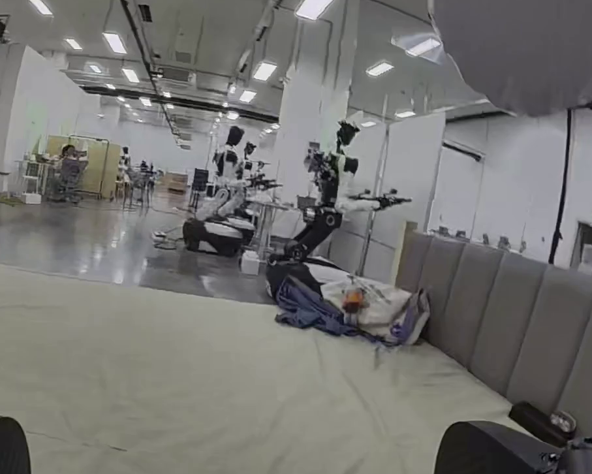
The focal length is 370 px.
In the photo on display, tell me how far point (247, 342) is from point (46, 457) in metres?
0.603

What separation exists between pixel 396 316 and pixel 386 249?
242.4 centimetres

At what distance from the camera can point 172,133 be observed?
7098 millimetres

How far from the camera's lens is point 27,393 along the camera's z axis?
1.468ft

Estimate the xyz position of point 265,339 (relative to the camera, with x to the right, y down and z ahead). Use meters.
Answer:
(-0.077, 0.271, 0.953)

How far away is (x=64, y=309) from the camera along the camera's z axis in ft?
2.649

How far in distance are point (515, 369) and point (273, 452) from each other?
68.5 centimetres

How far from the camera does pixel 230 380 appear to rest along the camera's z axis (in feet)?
2.281

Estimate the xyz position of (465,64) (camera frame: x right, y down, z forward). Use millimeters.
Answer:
(716, -697, 1345)

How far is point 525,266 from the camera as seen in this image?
2.856 feet

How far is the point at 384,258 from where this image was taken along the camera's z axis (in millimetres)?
3525

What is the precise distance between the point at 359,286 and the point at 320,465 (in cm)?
82.1

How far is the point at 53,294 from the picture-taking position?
0.868 meters

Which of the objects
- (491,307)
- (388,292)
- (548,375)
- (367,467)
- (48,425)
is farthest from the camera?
(388,292)

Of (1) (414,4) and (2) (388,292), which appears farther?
(1) (414,4)

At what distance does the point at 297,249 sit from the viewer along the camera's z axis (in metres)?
2.999

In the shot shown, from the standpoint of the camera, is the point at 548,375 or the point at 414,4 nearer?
the point at 548,375

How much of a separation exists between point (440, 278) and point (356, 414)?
0.652 m

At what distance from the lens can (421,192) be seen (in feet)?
10.014

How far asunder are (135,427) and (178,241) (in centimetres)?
423.1

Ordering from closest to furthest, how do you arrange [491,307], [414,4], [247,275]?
[491,307]
[247,275]
[414,4]

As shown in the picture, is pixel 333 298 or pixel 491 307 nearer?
pixel 491 307

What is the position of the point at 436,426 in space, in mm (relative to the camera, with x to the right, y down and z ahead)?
(298, 375, 663)
